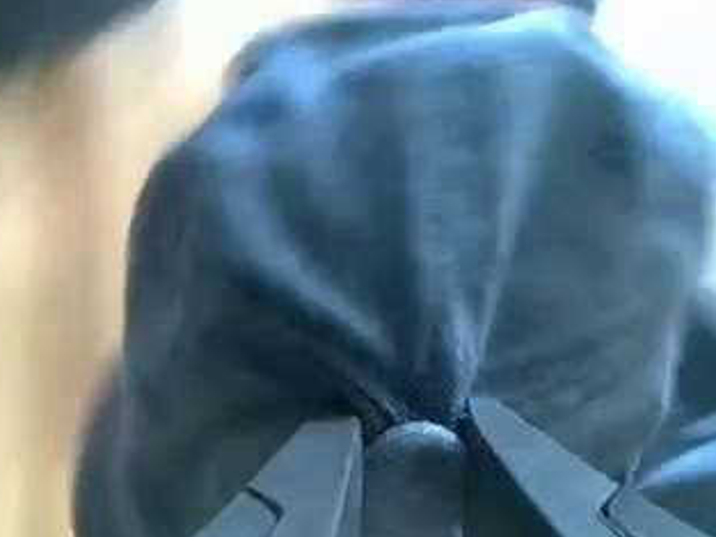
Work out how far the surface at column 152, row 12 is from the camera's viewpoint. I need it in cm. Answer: 46.6 cm
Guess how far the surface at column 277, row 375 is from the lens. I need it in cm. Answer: 11.7 cm
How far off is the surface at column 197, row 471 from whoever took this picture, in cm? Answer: 12.6 cm
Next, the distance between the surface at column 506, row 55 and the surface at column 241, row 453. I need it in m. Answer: 0.087 m
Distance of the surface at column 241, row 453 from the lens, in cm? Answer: 12.1 cm
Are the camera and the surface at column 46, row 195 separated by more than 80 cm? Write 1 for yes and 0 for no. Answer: 0
